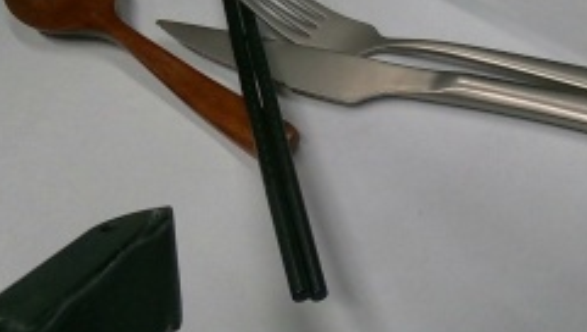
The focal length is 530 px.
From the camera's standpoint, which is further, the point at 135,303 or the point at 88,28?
the point at 88,28

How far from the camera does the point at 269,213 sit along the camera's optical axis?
159 millimetres

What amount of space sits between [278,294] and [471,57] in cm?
10.1

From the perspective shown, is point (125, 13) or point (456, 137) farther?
point (125, 13)

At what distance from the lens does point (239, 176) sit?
17.1 cm

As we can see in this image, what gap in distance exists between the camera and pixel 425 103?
0.17 metres

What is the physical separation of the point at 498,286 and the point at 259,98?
9.5 cm

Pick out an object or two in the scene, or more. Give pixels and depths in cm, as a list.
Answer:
- wooden spoon [108, 28]: 22.6 cm
- steel knife [495, 98]: 15.9 cm
- steel fork [446, 52]: 17.8 cm

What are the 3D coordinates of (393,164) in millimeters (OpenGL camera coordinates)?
(31, 0, -159)

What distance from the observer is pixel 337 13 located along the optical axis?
20.9 centimetres

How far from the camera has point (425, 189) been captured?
0.493ft

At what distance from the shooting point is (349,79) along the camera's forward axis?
7.17 inches

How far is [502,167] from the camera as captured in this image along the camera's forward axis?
0.485 feet

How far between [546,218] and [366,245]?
4.9cm

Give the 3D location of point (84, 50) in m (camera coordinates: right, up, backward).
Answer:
(-0.086, 0.048, -0.240)

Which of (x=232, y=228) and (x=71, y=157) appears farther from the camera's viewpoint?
(x=71, y=157)

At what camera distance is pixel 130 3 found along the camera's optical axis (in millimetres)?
256
